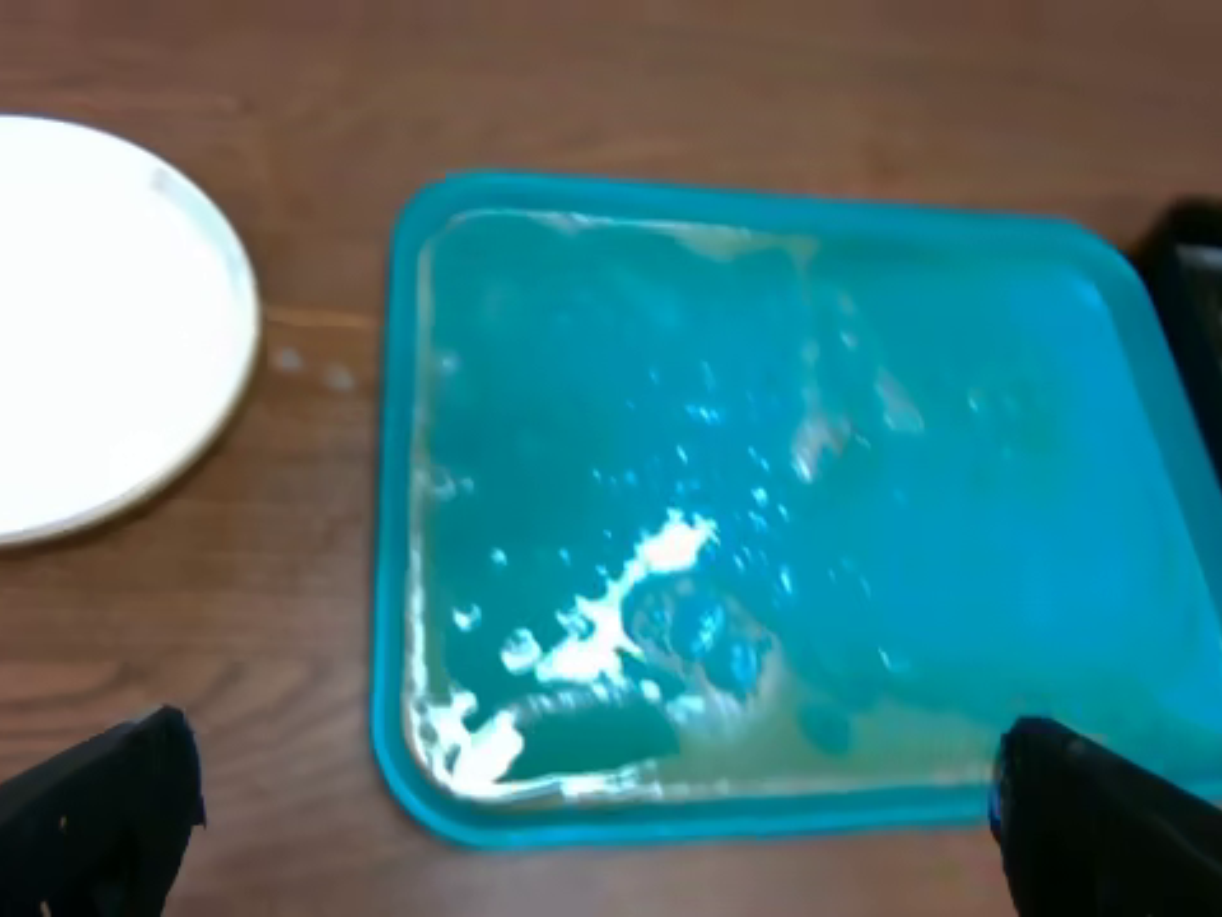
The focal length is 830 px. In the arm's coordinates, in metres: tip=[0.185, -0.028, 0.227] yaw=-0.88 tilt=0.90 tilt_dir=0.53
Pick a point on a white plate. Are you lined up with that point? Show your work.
White plate: pixel (19, 304)
Going straight down, the gripper lands at: (465, 807)
Error right in the image ≈ -0.201 m
Error up in the image ≈ 0.191 m
Image right, in the arm's axes = (cos(yaw), sin(yaw)) = (cos(-0.88), sin(-0.88)) = (0.637, -0.771)
Image up, in the arm's axes = (-sin(yaw), cos(yaw)) = (0.771, 0.637)
Move = error right × image right + error up × image up = -0.201 × (0.637, -0.771) + 0.191 × (0.771, 0.637) = (0.019, 0.277) m
New position = tip + move = (0.185, -0.028) + (0.019, 0.277) = (0.204, 0.249) m
Distance to move = √(0.019² + 0.277²) = 0.278 m
Lined up (within 0.02 m)? 0.278 ≥ 0.02, so no
